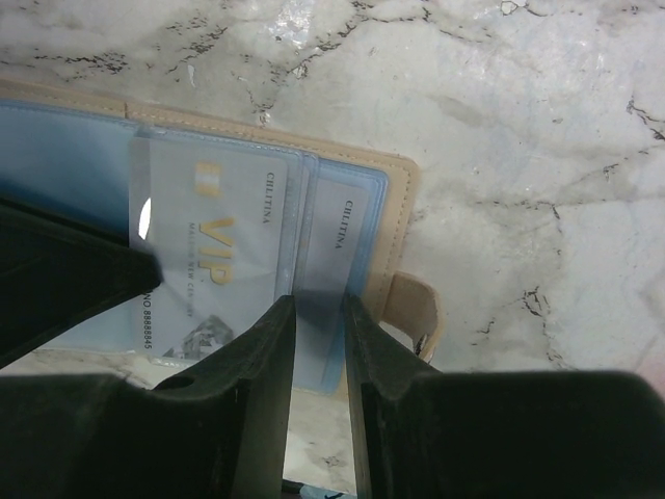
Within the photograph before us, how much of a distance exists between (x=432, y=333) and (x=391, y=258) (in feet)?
0.101

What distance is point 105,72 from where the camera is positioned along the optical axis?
0.135 meters

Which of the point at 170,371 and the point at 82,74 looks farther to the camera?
the point at 170,371

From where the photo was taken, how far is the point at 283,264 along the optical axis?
148mm

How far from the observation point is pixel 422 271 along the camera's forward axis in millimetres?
154

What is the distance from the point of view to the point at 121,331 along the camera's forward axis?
0.559ft

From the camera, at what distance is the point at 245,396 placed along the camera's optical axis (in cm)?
6.9

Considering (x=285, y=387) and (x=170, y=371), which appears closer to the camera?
(x=285, y=387)

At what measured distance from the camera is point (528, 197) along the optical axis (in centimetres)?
14.1

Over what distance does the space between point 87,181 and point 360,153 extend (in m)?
0.096

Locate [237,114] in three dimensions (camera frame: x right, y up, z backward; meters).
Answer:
(-0.033, 0.046, -0.138)

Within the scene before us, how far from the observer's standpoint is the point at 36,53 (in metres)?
0.135

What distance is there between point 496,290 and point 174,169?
125 mm

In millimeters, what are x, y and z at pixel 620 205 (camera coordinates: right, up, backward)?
(99, 16, -140)

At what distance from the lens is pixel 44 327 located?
12.7 cm

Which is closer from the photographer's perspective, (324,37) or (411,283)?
(324,37)

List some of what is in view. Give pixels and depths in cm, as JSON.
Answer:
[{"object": "flat tan leather card holder", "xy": [400, 208], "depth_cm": 14.3}]

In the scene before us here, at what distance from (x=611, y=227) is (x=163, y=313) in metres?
0.168
